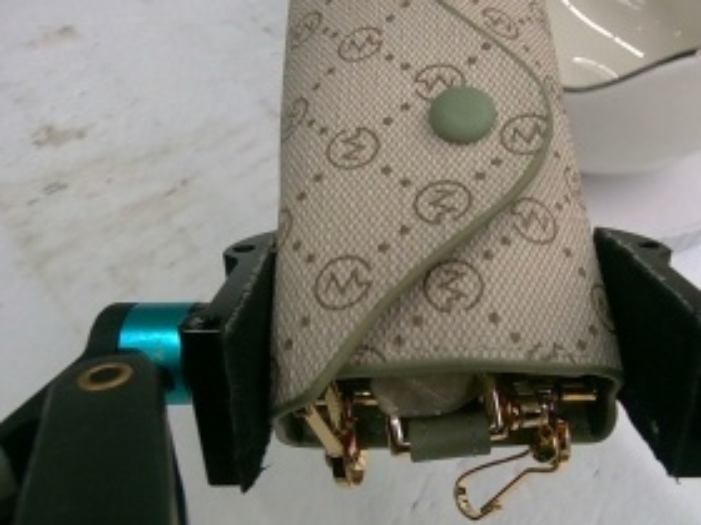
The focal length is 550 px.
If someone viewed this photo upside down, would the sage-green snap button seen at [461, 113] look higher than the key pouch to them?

No.

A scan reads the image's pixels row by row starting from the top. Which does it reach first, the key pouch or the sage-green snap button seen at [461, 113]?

The sage-green snap button.

